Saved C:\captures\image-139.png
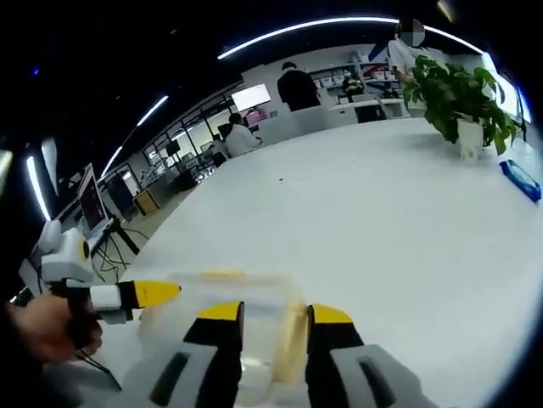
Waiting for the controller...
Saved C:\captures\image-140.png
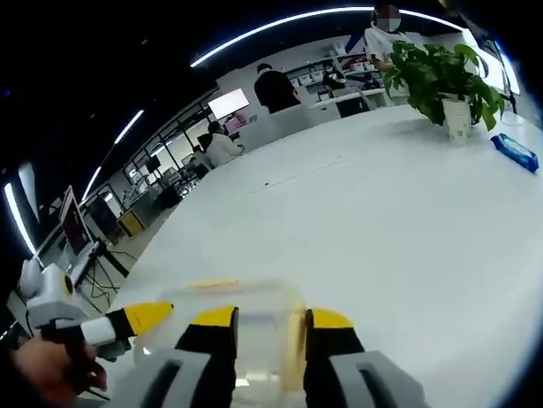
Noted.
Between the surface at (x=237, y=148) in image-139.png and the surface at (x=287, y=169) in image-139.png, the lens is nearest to the surface at (x=287, y=169) in image-139.png.
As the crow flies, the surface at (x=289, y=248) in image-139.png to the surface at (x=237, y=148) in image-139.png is 229.6 cm.
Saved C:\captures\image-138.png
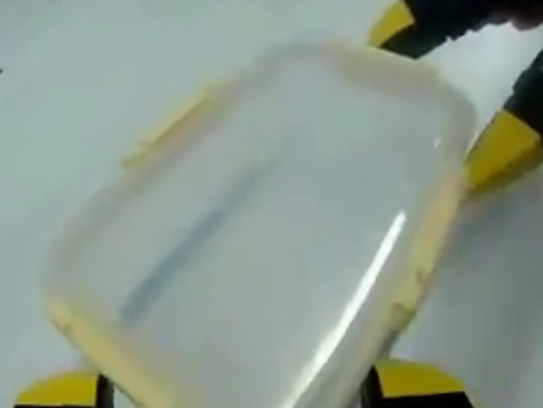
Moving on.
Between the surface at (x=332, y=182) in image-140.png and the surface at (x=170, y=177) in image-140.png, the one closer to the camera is the surface at (x=332, y=182) in image-140.png.
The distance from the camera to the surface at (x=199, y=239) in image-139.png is 39.5 cm.
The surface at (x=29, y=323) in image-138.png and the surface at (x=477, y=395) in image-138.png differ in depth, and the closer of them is the surface at (x=477, y=395) in image-138.png.
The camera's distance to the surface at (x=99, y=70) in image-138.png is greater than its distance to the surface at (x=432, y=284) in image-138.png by 14.1 cm.
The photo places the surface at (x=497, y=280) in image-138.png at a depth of 18.1 cm.
